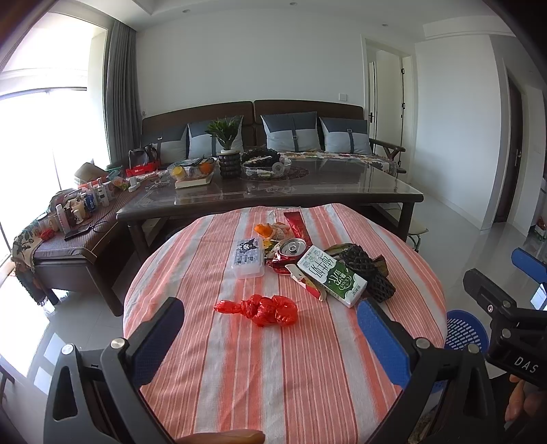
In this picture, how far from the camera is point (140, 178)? about 147.7 cm
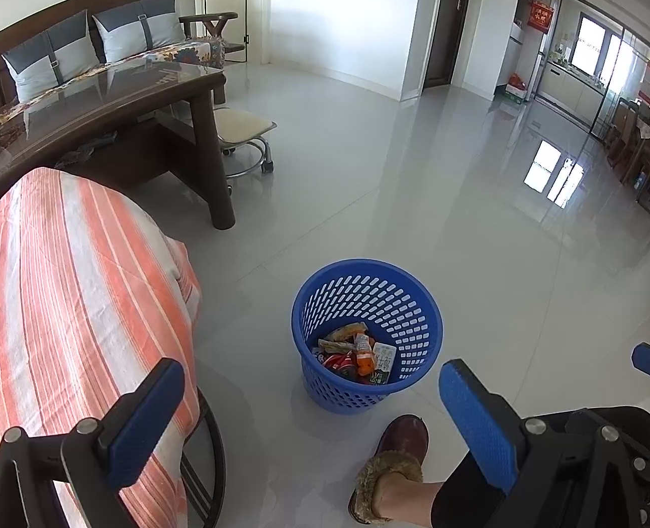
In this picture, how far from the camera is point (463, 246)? about 100.1 cm
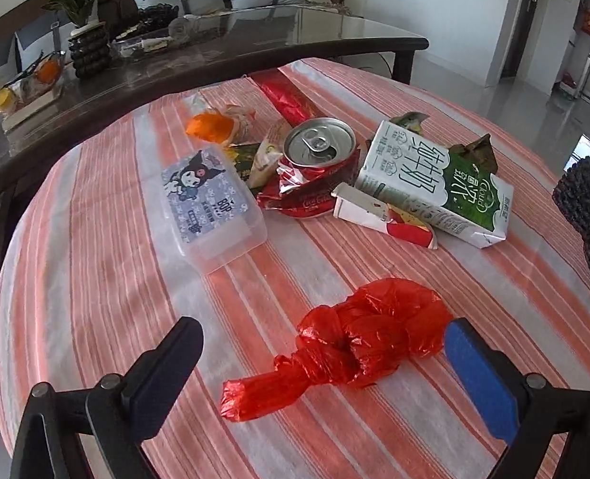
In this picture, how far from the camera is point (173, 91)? about 40.1 cm
